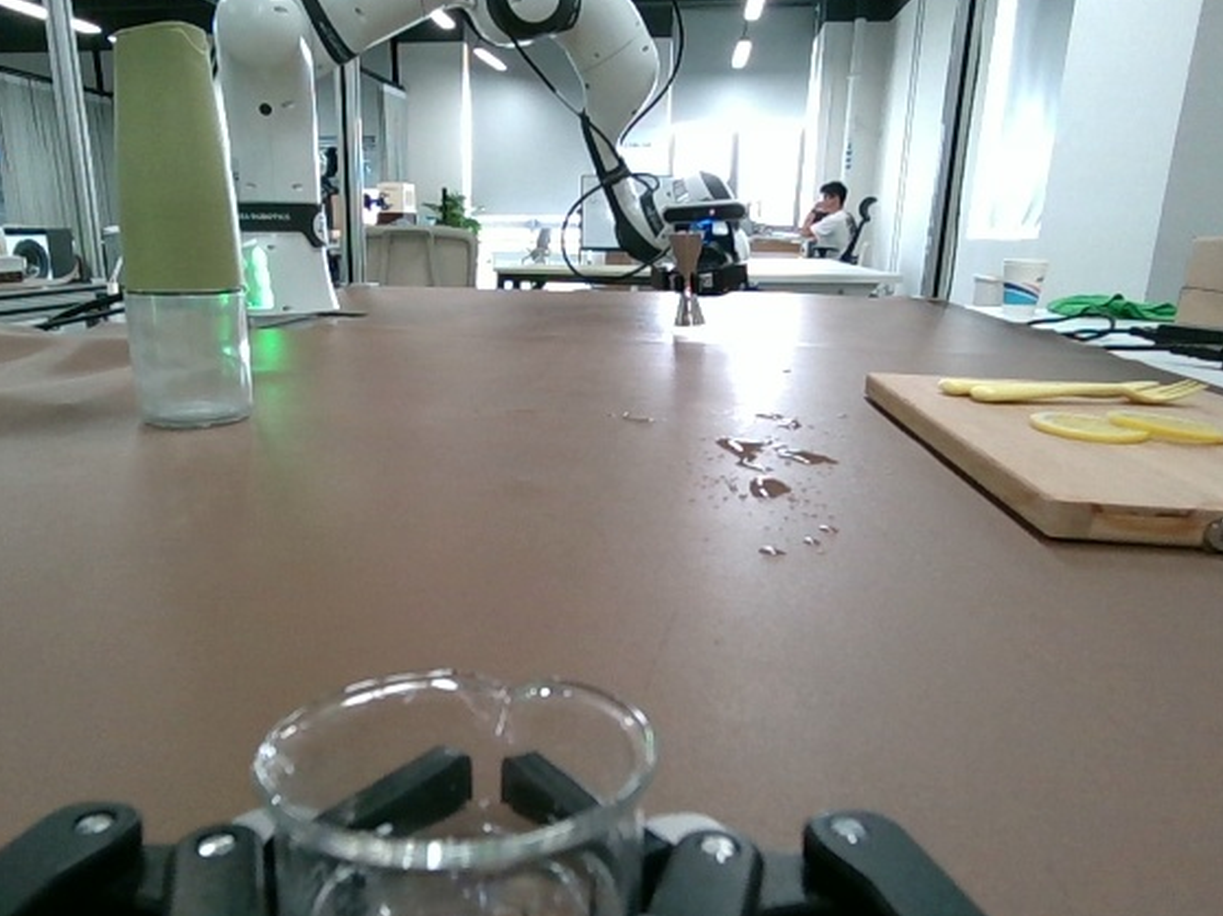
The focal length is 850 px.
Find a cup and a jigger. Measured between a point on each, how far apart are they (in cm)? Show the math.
Cup: pixel (456, 809), depth: about 14.2 cm
Jigger: pixel (687, 244), depth: about 97.7 cm
Difference in the image plane: about 35.3 cm
Depth difference = 97.7 - 14.2 = 83.5 cm
Total distance = sqrt(difference in the image plane^2 + depth difference^2) = sqrt(35.3^2 + 83.5^2) = 90.7 cm
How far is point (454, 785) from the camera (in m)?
0.143
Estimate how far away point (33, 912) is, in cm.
9.0
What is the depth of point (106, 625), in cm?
26.7
